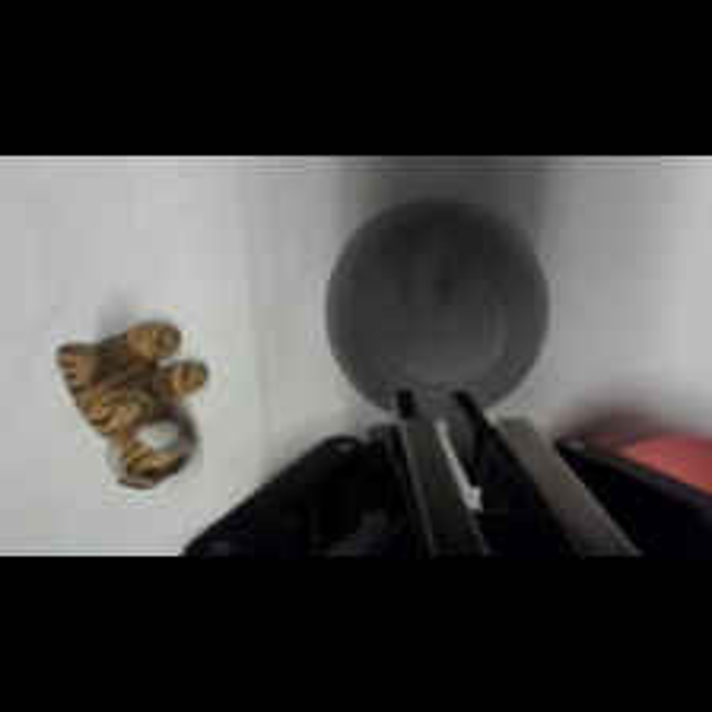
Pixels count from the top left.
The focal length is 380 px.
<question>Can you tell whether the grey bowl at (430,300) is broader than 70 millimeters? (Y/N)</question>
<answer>Y.</answer>
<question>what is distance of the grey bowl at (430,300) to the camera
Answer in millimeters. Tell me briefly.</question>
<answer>The camera is separated from the grey bowl at (430,300) by 247 millimeters.</answer>
